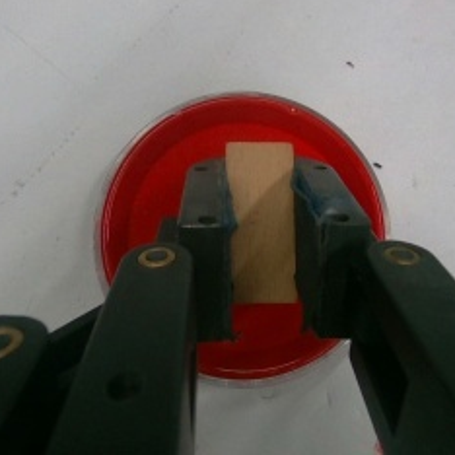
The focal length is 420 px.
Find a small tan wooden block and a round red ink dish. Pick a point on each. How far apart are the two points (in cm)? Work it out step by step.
Small tan wooden block: at (259, 162), depth: about 10.1 cm
Round red ink dish: at (273, 350), depth: about 11.0 cm
Gap across the image: about 4.8 cm
Depth gap = 11.0 - 10.1 = 0.9 cm
Distance = sqrt(gap across the image^2 + depth gap^2) = sqrt(4.8^2 + 0.9^2) = 4.9 cm
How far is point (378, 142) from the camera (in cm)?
13.1
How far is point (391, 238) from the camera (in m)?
0.127
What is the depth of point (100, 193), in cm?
12.7
